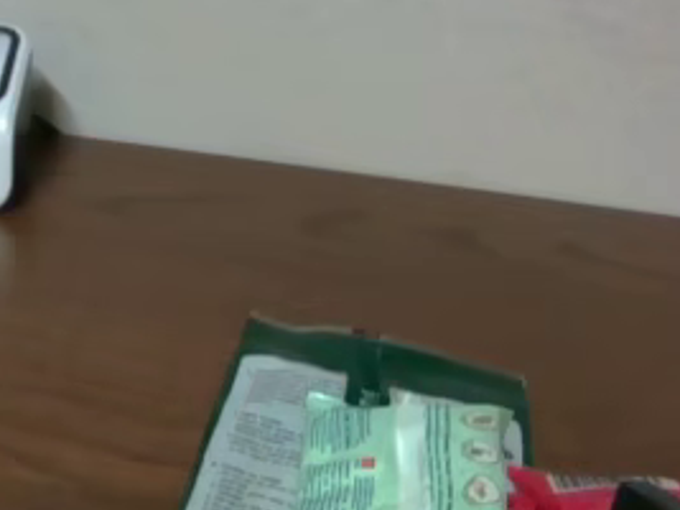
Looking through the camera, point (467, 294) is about 0.50 m away.
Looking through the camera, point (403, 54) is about 0.59 m away.
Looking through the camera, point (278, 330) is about 0.43 m away.
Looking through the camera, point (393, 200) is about 0.60 m away.
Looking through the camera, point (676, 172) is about 0.63 m away.
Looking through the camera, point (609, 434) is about 0.41 m away.
